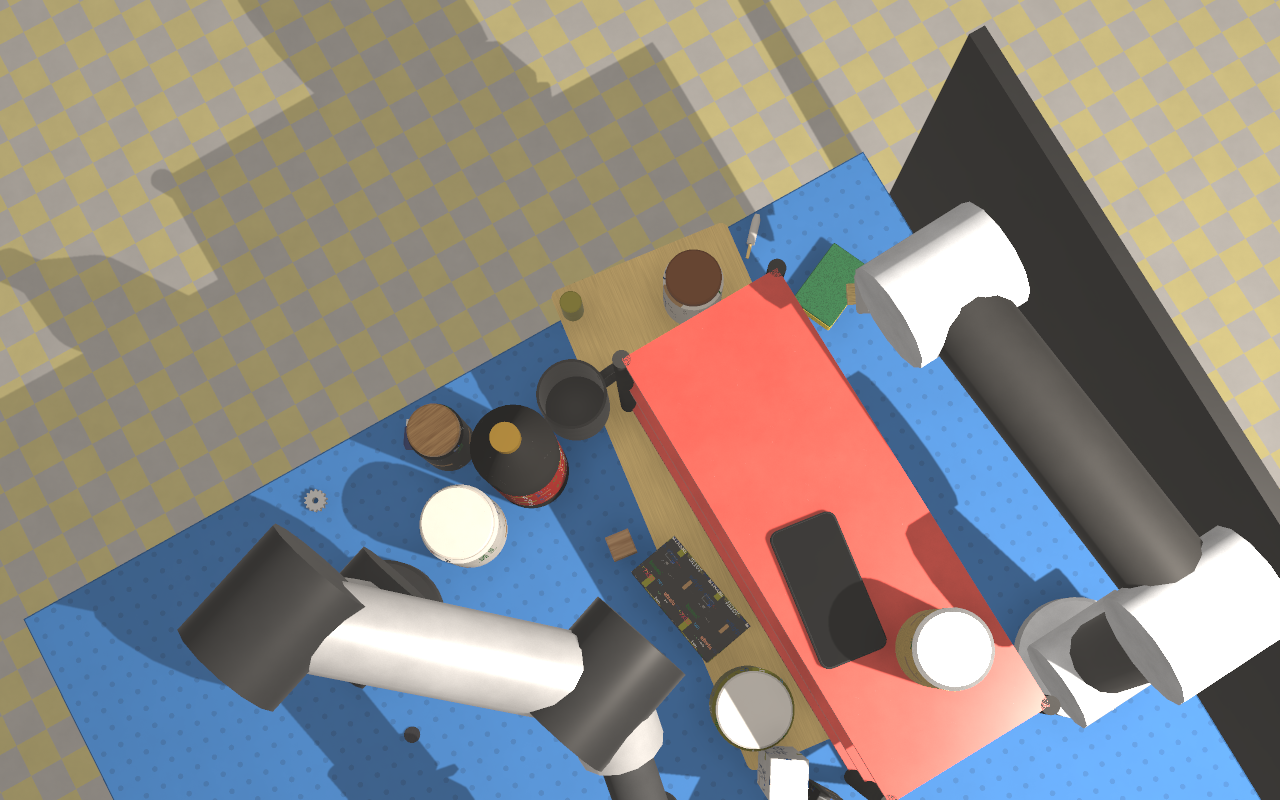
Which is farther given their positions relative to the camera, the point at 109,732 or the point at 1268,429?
the point at 1268,429

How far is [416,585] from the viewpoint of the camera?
1.77m

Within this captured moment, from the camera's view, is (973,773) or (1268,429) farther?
(1268,429)

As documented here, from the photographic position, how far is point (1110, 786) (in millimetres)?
1757

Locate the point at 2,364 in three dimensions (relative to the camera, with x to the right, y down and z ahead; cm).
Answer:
(-101.8, -5.7, 247.3)

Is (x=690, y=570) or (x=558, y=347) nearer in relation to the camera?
(x=690, y=570)

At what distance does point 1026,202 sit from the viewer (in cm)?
177.5

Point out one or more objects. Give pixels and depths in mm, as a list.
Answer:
- jar (691, 284): 1732 mm
- box (783, 773): 1565 mm

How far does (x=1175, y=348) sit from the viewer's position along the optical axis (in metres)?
1.62

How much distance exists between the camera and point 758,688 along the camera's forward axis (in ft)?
5.39

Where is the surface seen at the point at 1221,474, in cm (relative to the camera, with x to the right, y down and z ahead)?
(62.3, 8.0, 166.0)

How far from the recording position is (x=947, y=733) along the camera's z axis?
1476 mm

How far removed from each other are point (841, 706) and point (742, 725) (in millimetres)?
185

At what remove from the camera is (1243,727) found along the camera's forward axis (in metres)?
2.04

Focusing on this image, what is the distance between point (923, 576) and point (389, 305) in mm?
1231

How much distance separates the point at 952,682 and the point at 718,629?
0.39m

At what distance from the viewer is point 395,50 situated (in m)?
2.54

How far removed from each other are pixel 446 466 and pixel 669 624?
315 mm
